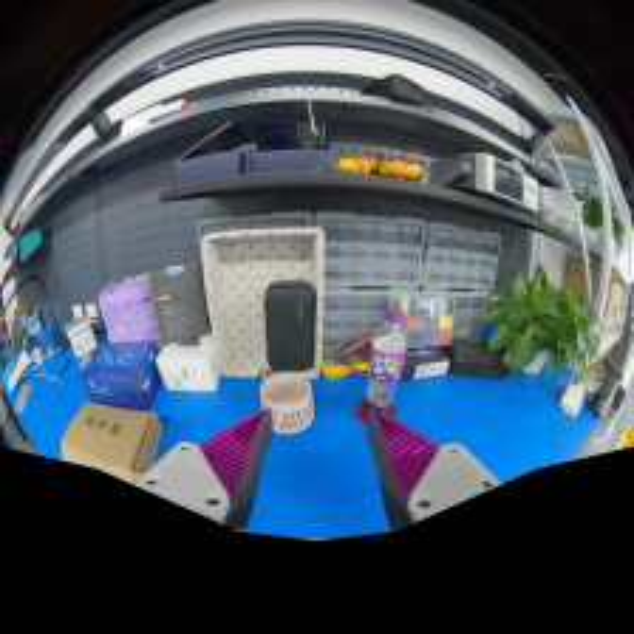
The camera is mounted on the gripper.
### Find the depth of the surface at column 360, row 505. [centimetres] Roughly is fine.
29 centimetres

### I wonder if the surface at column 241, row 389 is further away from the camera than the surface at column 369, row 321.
No

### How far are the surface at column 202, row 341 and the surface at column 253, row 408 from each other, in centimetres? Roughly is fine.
22 centimetres

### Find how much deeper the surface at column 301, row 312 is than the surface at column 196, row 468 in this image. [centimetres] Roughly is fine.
45 centimetres

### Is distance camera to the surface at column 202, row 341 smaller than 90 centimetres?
Yes

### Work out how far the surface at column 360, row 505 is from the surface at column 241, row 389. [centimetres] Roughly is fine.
38 centimetres

